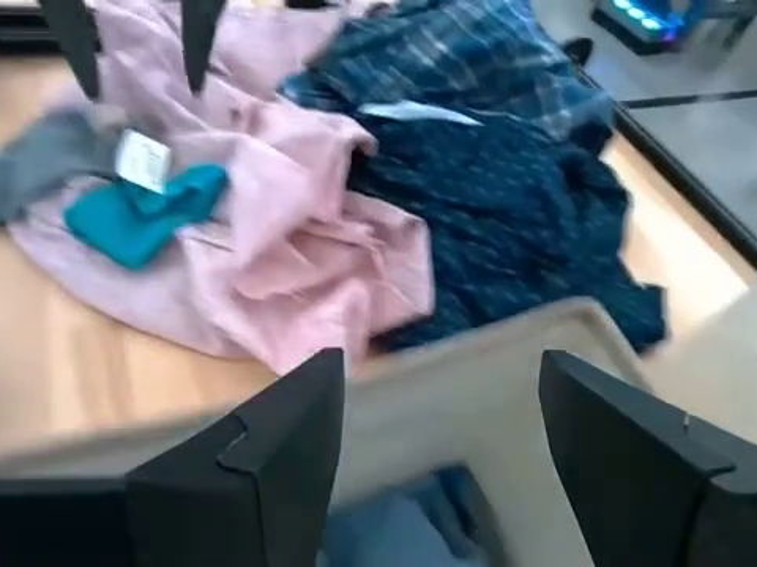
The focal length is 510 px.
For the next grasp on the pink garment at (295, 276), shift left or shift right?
Hmm, left.

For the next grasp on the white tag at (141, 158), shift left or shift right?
Hmm, left.

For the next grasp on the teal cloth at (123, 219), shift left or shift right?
Hmm, left.

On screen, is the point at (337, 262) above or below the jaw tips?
The point at (337, 262) appears above the jaw tips in the image.

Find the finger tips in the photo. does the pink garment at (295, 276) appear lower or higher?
The pink garment at (295, 276) is higher in the photo.

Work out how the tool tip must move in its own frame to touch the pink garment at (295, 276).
It's 8.5 centimetres to the left, 6.6 centimetres down and 24.2 centimetres forward.

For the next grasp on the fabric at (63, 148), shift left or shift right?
Hmm, left.

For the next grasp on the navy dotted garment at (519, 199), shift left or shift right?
Hmm, right.

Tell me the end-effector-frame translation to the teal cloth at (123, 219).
In the end effector's own frame, reaching the teal cloth at (123, 219) takes a move of 22.1 centimetres to the left, 3.5 centimetres down and 28.3 centimetres forward.

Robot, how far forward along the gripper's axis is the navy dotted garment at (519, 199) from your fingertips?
29.9 centimetres from the fingertips.

